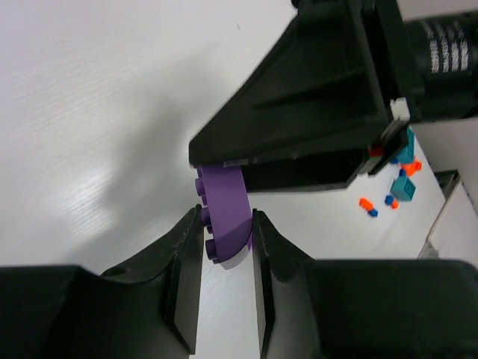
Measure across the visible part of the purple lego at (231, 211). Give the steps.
Real size ≈ 2.2 cm
Edges: (202, 216), (250, 208)
Apparent size = √((250 - 202)² + (216 - 208)²) = 49 px
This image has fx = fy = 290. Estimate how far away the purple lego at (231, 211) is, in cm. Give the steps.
Distance = focal length · real size / apparent size = 290 · 2.2 / 49 = 13.0 cm
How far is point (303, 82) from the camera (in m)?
0.12
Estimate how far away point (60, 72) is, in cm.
26.2
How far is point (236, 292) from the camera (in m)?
0.32
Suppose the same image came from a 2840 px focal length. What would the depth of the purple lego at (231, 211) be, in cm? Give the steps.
Distance = focal length · real size / apparent size = 2840 · 2.2 / 49 = 127.5 cm
